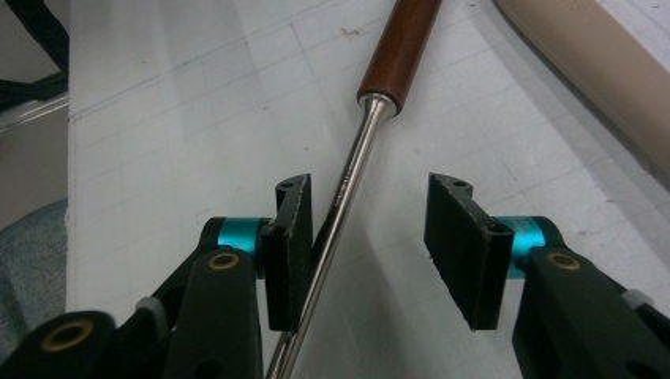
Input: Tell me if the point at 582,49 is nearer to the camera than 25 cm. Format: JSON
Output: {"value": true}
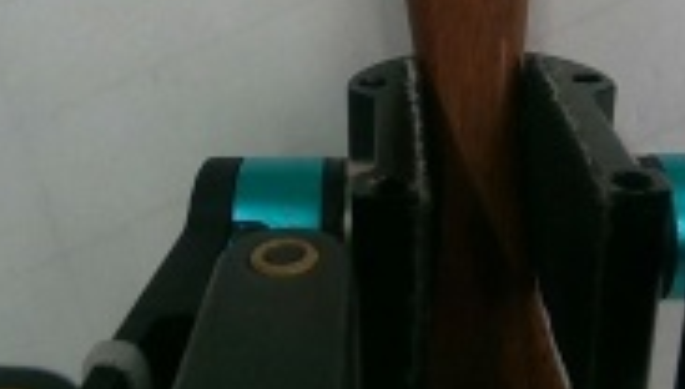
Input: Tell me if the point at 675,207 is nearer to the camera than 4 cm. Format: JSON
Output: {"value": false}
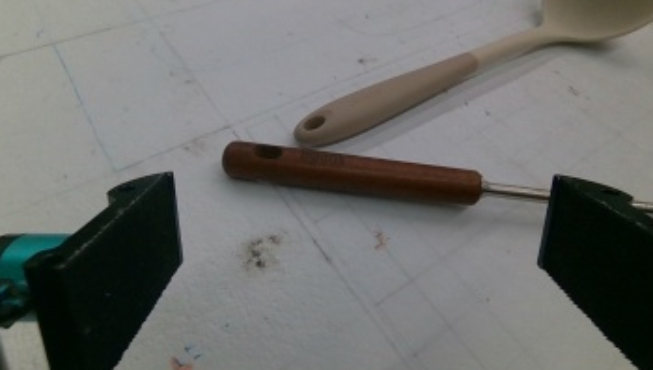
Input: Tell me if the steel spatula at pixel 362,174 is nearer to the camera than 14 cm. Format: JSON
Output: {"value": false}
